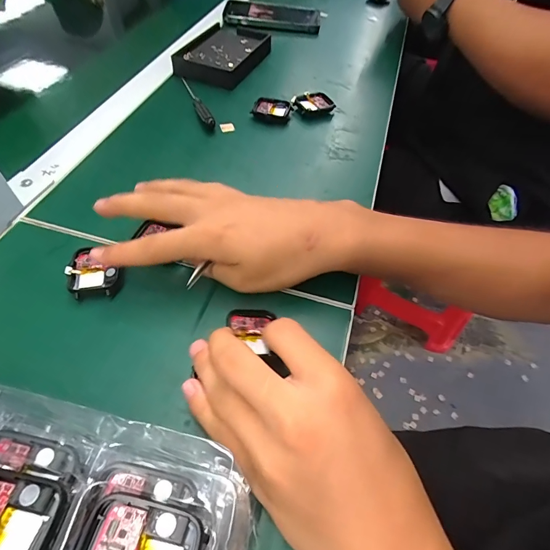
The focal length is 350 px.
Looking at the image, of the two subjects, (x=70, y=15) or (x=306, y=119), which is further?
(x=70, y=15)

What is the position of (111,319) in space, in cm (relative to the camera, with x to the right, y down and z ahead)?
(-12.0, 3.3, 25.9)

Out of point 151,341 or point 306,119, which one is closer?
point 151,341

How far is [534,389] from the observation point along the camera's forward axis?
3.466 feet

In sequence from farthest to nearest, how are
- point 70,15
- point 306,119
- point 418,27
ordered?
point 70,15 → point 418,27 → point 306,119

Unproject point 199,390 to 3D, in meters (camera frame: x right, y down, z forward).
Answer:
(-0.045, 0.069, 0.210)

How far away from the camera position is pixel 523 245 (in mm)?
300

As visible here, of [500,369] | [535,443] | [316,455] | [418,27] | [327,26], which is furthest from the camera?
[500,369]

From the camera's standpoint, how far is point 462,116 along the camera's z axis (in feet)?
1.83

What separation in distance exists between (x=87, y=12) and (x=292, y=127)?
1.44 meters

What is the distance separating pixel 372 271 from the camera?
27.1 cm

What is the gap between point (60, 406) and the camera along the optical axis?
0.565 feet

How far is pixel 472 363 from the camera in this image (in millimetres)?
1051

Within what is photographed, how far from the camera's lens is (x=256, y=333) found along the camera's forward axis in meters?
0.24

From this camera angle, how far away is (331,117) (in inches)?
17.45

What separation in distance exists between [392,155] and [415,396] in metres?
0.69

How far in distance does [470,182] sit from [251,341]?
538 millimetres

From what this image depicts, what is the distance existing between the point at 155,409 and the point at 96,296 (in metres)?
0.10

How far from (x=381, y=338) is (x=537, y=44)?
0.81 m

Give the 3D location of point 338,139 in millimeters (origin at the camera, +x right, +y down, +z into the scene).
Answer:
(74, -158, 414)

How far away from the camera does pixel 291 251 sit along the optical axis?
0.796 feet

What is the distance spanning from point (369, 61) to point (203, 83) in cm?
26.0

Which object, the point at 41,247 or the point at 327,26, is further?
the point at 327,26
